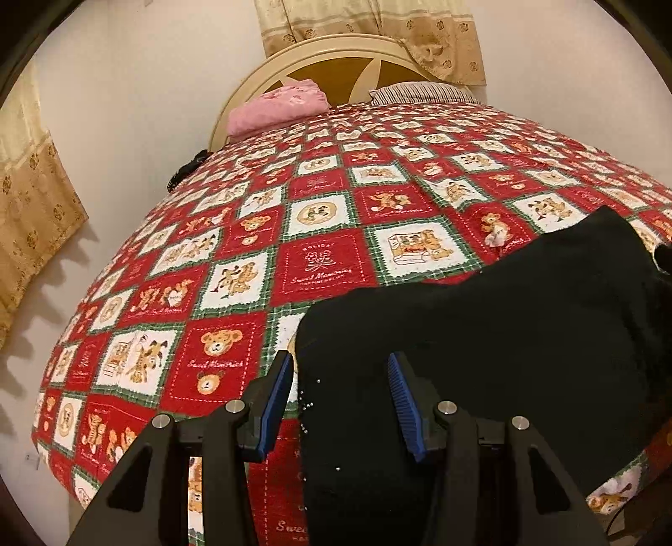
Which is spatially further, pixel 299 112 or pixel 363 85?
pixel 363 85

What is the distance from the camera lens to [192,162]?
138.0 cm

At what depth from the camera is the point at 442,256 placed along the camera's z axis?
21.4cm

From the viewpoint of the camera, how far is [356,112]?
1.029 metres

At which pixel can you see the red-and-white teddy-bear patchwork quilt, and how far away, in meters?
(319, 261), 0.243 meters

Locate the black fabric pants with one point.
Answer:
[483, 336]

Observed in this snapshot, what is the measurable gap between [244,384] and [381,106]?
1306mm

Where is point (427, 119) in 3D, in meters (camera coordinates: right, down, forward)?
(0.277, -0.533, 0.651)

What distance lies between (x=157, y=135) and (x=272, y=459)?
2.254 meters

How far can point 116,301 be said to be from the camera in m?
0.296

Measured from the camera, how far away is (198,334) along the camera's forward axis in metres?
0.209

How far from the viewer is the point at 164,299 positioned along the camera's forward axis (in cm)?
26.4

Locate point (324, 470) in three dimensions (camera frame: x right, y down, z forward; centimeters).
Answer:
(-0.6, 7.7, 9.1)

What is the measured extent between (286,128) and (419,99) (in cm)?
73.9

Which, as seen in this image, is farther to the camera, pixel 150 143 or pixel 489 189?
pixel 150 143

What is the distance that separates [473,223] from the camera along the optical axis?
23.7cm

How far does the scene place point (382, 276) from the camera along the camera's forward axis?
0.211 metres

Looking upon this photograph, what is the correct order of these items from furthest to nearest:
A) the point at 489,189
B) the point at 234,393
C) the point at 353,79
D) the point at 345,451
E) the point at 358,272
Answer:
the point at 353,79 → the point at 489,189 → the point at 358,272 → the point at 234,393 → the point at 345,451

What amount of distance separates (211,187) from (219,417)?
66.0 cm
